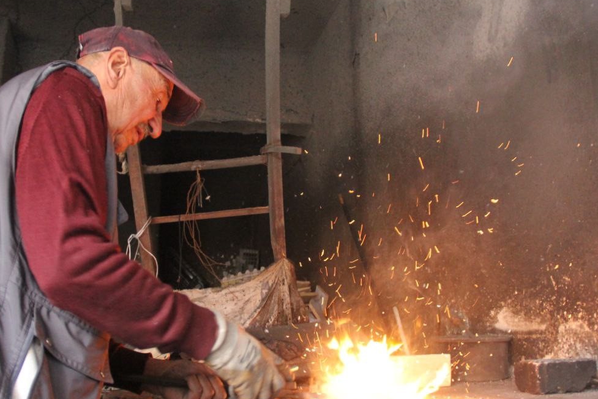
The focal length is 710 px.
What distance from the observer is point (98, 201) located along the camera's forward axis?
173 centimetres

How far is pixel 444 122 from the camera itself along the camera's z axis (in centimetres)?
445

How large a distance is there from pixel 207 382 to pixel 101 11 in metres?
4.73

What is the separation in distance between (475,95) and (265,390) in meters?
2.69

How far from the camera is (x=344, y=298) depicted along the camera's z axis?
614 centimetres

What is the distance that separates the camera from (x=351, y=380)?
115 inches

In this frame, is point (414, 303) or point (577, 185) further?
point (414, 303)

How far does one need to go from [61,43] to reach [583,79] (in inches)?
191

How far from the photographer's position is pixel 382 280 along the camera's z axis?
5.43m

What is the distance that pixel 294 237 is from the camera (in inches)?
303

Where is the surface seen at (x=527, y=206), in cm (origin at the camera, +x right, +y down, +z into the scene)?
(115, 4, 361)

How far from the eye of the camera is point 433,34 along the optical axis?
4.66 metres

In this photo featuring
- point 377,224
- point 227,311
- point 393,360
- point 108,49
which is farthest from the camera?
point 377,224

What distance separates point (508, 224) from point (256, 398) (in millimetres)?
2259

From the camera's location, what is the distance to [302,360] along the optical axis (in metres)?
3.43

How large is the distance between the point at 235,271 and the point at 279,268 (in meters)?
3.75

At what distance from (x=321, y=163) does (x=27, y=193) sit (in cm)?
529

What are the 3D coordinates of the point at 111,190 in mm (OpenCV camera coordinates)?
(-504, -25, 1890)

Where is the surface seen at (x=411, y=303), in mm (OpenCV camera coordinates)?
(771, 714, 4895)

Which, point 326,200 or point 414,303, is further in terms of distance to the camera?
point 326,200

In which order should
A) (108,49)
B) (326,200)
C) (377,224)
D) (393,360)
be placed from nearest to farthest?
(108,49) < (393,360) < (377,224) < (326,200)

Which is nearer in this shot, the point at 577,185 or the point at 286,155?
the point at 577,185

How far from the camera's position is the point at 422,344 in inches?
173
